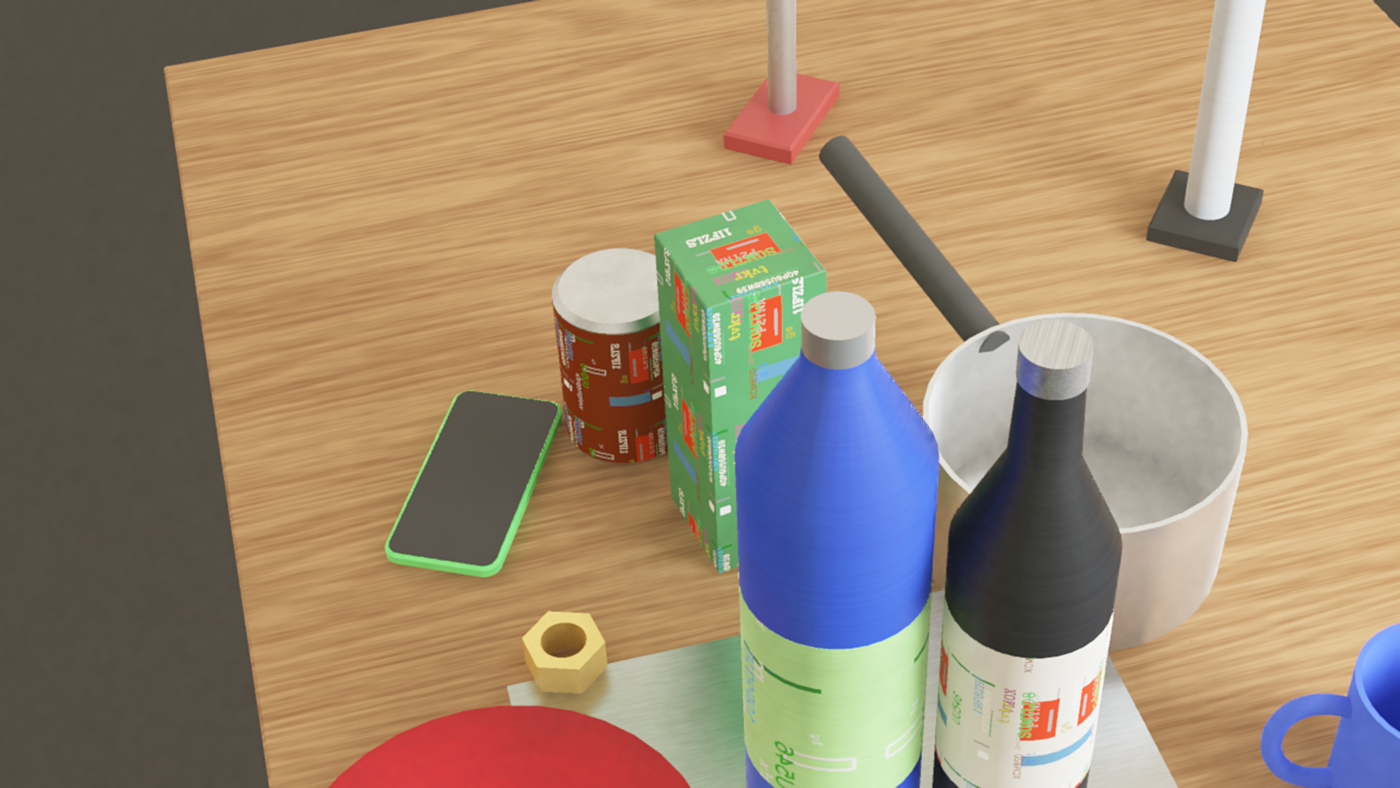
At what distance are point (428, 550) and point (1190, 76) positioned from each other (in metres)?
0.680

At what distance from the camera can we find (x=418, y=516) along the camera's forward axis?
1.184 m

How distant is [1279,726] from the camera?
0.980 metres

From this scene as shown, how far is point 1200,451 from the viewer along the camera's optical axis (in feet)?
3.799

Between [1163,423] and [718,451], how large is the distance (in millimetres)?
269

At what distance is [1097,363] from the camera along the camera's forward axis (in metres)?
1.177

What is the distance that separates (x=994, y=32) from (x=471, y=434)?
1.819 ft

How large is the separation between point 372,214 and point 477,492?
291mm

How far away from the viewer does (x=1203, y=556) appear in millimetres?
1085

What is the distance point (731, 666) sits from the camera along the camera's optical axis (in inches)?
43.51

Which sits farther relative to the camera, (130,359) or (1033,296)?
(130,359)

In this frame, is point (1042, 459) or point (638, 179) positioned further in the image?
point (638, 179)

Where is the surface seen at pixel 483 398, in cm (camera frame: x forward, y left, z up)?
(125.5, 13.1, -0.3)

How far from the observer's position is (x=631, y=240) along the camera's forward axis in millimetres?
1375

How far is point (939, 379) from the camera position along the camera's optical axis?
112.9cm

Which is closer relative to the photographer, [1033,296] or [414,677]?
[414,677]

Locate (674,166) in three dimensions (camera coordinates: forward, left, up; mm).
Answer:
(1434, 18, 158)
